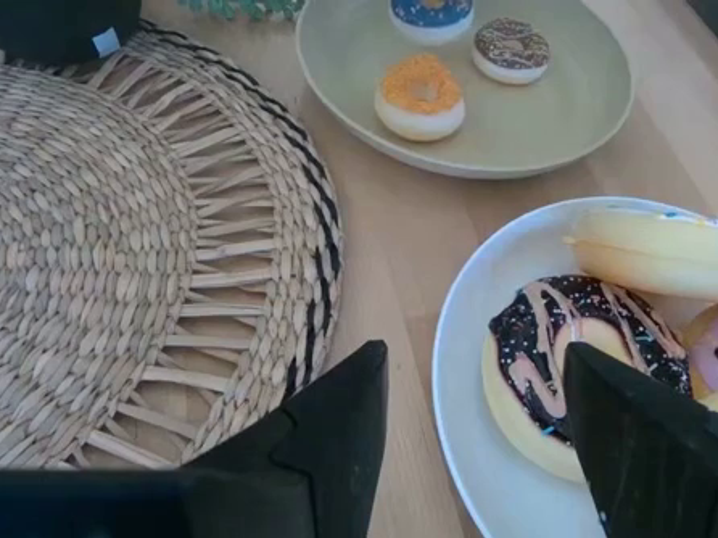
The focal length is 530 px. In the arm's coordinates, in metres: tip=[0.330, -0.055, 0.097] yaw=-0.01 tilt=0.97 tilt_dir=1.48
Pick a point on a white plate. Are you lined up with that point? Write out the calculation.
White plate: at (458, 421)
Going straight down, the gripper lands at: (417, 497)
Offset right in the image ≈ 0.014 m
Offset up in the image ≈ 0.024 m
Image right, in the arm's axes = (cos(yaw), sin(yaw)) = (cos(-0.01), sin(-0.01)) = (1.000, -0.010)
Image up, in the arm's axes = (-sin(yaw), cos(yaw)) = (0.010, 1.000)
Move = offset right × image right + offset up × image up = 0.014 × (1.000, -0.010) + 0.024 × (0.010, 1.000) = (0.014, 0.024) m
Target = tip + move = (0.330, -0.055) + (0.014, 0.024) = (0.344, -0.031) m
Length of the move = √(0.014² + 0.024²) = 0.028 m
Lined up (within 0.02 m)? 0.028 ≥ 0.02, so no
